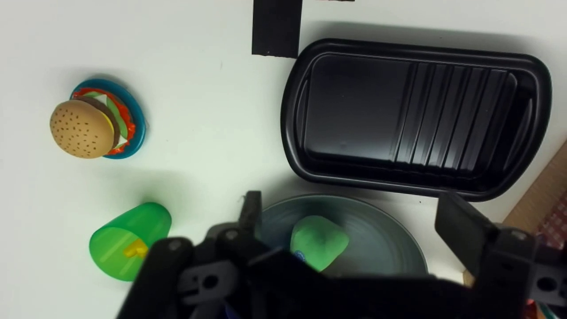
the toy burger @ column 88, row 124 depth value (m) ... 0.339
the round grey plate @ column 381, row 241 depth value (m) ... 0.410
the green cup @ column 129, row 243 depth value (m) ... 0.419
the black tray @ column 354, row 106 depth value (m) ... 0.354
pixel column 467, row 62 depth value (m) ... 0.303
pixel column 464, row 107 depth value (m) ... 0.338
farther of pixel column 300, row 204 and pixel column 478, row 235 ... pixel column 300, row 204
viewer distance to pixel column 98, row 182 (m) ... 0.441
